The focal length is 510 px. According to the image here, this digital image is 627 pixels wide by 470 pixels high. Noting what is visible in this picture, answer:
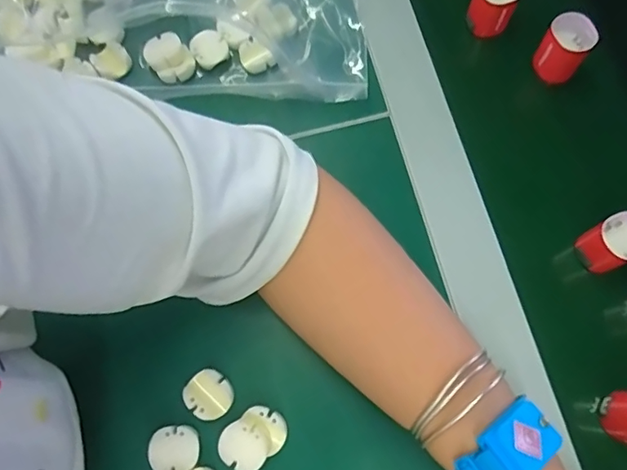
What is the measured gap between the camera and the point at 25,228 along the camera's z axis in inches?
6.25

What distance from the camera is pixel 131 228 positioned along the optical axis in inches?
7.80

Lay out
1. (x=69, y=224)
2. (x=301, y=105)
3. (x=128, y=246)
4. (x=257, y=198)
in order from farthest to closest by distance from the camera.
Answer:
1. (x=301, y=105)
2. (x=257, y=198)
3. (x=128, y=246)
4. (x=69, y=224)

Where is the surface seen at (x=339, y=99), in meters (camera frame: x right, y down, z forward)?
(0.017, -0.092, 0.345)

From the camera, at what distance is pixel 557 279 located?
370 mm

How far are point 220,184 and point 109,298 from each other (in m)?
0.067

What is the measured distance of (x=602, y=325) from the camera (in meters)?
0.358

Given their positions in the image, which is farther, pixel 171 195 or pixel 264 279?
pixel 264 279

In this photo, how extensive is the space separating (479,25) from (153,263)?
0.296 metres

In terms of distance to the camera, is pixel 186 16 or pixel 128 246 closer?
pixel 128 246

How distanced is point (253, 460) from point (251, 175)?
0.522 ft

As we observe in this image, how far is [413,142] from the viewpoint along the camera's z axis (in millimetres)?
348

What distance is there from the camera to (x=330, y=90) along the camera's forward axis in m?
0.348

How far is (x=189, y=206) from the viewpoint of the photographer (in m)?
0.216

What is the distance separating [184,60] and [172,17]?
29 millimetres

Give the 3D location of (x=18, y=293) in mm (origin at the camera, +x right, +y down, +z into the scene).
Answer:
(-101, 20, 174)

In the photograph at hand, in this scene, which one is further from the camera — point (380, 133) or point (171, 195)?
point (380, 133)

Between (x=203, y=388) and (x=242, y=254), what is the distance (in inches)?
3.73

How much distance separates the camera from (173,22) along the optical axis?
357mm

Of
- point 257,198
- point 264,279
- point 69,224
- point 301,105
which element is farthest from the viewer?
point 301,105

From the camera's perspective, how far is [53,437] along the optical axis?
0.220 meters

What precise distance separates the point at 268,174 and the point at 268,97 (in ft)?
0.399

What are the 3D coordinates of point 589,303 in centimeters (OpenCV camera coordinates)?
(19.7, 4.9, 36.4)
